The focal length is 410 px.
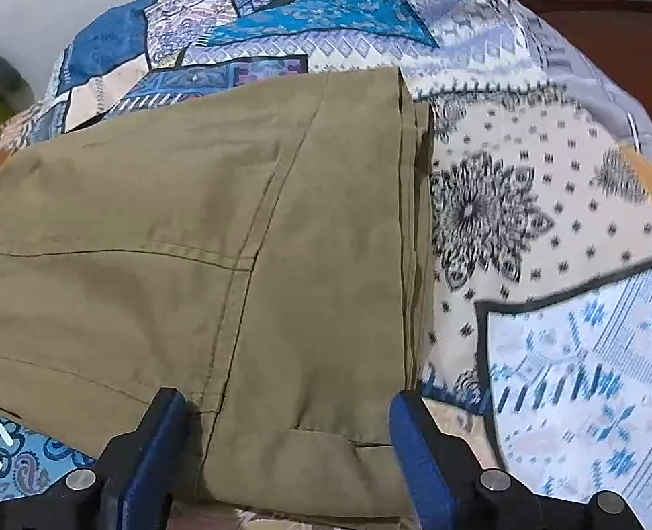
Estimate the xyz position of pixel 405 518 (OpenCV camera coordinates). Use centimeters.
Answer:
(2.5, 7.3, 10.4)

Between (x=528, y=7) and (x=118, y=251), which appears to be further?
(x=528, y=7)

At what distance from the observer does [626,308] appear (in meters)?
0.168

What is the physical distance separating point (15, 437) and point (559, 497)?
219mm

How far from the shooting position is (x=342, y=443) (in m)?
0.118

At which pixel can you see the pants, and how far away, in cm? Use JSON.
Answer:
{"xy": [200, 256], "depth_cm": 16.1}

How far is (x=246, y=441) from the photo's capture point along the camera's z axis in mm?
113

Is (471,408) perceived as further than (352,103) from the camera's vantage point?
No

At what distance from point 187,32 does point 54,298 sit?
0.627 meters

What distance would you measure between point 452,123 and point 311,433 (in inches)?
10.56

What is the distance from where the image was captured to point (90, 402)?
0.376 feet

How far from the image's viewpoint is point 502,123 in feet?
0.927

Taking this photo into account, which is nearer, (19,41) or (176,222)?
(176,222)

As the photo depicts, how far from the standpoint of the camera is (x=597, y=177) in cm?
21.5

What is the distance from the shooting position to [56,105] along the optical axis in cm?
59.6

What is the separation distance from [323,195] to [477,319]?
0.323 feet

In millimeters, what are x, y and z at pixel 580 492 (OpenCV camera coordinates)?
(117, 97, 140)

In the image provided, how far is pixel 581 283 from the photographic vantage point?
19.2 cm
